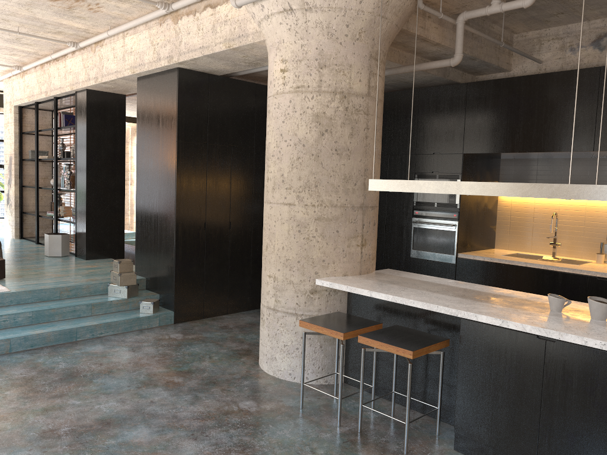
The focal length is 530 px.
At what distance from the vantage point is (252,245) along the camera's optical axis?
7041 millimetres

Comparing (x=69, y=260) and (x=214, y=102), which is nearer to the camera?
(x=214, y=102)

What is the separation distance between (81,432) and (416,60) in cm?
522

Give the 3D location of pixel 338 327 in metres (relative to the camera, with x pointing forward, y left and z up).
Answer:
(3.84, -0.26, -0.73)

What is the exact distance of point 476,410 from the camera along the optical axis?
337cm

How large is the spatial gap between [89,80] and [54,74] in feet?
4.61

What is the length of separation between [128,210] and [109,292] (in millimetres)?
9130

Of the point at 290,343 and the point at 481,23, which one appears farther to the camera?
the point at 481,23

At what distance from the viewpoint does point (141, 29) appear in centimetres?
637

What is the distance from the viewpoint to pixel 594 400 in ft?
9.40

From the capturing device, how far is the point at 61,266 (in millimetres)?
7342

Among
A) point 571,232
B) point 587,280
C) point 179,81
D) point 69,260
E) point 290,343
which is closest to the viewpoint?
point 290,343

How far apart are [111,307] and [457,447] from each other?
165 inches

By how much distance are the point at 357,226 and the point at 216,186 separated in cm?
258

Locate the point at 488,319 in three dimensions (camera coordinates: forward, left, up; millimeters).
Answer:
(3291, -1156, -573)

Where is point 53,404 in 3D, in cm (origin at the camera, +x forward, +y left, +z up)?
(397, 189, -134)

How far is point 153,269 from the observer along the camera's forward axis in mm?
6610

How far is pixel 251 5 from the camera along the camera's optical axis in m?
4.59

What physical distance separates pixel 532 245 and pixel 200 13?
16.1 ft

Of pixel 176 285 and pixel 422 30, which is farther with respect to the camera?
pixel 176 285

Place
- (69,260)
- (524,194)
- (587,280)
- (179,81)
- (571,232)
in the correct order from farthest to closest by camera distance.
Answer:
1. (69,260)
2. (571,232)
3. (179,81)
4. (587,280)
5. (524,194)

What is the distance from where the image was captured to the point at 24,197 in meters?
10.3

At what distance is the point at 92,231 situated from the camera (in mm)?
8042
